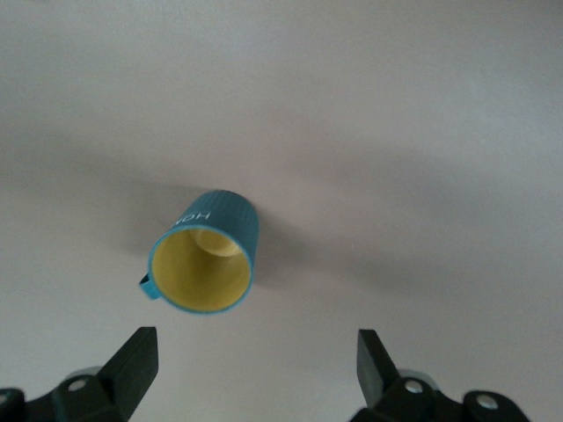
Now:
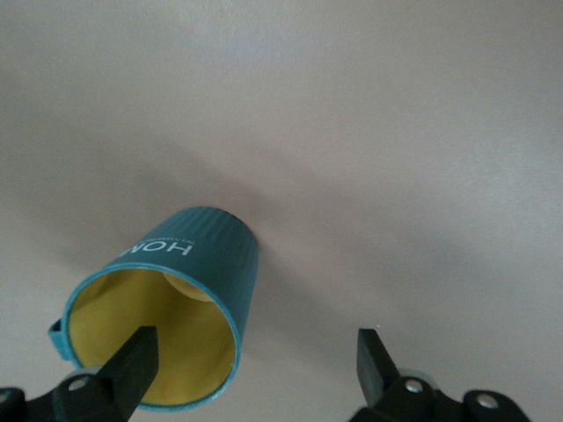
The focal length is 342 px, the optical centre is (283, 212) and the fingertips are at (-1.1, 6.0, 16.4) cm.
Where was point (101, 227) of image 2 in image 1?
[149, 220]
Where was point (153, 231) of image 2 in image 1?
[185, 212]
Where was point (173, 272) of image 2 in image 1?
[203, 227]
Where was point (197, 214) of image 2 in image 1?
[210, 196]
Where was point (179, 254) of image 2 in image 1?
[203, 219]
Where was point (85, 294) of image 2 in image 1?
[157, 254]
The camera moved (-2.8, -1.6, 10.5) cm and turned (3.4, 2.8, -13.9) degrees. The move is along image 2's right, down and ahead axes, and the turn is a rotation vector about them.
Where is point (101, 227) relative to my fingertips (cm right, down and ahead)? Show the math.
Match in image 1: (149, 220)
Lens distortion: small
Corrected for the turn = (149, 220) rotated by (-3.4, -2.8, 13.9) degrees = (129, 205)
Disparity in x = 129 - 101 = 28 px
Pixels from centre = 129 - 283 = -154 px
Depth = (focal length * move right - pixels from centre * move ahead) / disparity = (342 * (-2.8) - (-154) * 10.5) / 28 = (-957.6 - (-1617)) / 28 = 659.4 / 28 = 23.6 cm
Right of the camera = (x - centre x) * depth / focal length = (101 - 283) * 23.6 / 342 = -12.6 cm
Down from the camera = (y - centre y) * depth / focal length = (227 - 212) * 23.6 / 342 = 1.0 cm
Offset = (right, down, depth) - fingertips = (-12.6, 1.0, 23.6) - (-1.1, 6.0, 16.4) = (-11.5, -5.0, 7.2) cm
Between the fingers? no
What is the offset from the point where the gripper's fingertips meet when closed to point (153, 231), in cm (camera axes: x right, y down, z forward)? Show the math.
Match in image 1: (185, 212)
Lens distortion: small
Corrected for the turn = (185, 212) rotated by (-3.4, -2.8, 13.9) degrees = (167, 206)
Disparity in y = 206 - 231 = -25 px
Pixels from centre = 206 - 212 = -6 px
Depth = (focal length * move down - pixels from centre * move ahead) / disparity = (342 * (-1.6) - (-6) * 10.5) / (-25) = (-547.2 - (-63)) / (-25) = -484.2 / (-25) = 19.4 cm
Right of the camera = (x - centre x) * depth / focal length = (153 - 283) * 19.4 / 342 = -7.4 cm
Down from the camera = (y - centre y) * depth / focal length = (231 - 212) * 19.4 / 342 = 1.1 cm
Offset = (right, down, depth) - fingertips = (-7.4, 1.1, 19.4) - (-1.1, 6.0, 16.4) = (-6.3, -4.9, 3.0) cm
Between the fingers? no
